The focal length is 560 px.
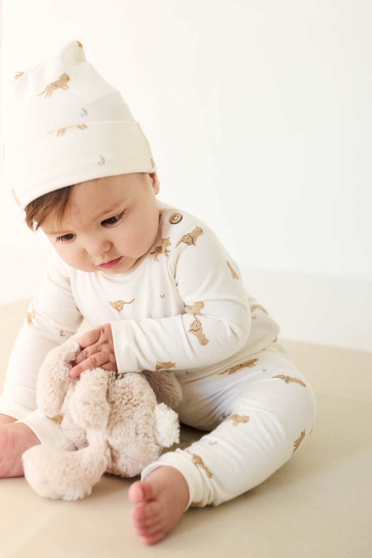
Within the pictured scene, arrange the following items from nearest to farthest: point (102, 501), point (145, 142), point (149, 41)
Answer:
point (102, 501)
point (145, 142)
point (149, 41)

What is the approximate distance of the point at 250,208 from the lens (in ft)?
8.29

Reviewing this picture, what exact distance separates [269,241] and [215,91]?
0.72 metres

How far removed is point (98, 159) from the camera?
2.28 ft

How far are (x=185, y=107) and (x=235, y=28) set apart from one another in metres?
0.40

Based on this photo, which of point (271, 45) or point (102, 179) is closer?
point (102, 179)

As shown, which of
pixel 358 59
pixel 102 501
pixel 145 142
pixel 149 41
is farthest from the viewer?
pixel 149 41

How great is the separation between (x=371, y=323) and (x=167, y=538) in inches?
47.9

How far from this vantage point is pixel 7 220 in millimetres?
3238

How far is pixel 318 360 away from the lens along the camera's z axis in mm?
1229

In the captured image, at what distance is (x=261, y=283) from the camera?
2.16m

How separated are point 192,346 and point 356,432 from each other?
32 centimetres

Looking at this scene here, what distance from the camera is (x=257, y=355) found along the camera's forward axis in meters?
0.85

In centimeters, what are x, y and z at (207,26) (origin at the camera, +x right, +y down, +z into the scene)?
(10, -112, 248)

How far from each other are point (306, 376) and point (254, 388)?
393 millimetres

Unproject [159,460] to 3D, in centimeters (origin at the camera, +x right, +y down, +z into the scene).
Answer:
(-3, 20, 63)

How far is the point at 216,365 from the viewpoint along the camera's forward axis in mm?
827

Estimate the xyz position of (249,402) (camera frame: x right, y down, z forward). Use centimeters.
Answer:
(8, 16, 73)

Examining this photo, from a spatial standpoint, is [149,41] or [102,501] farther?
[149,41]

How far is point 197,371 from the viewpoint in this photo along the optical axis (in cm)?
83

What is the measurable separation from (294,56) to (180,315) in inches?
73.3

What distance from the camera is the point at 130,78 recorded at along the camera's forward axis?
272 centimetres

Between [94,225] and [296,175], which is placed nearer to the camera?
[94,225]
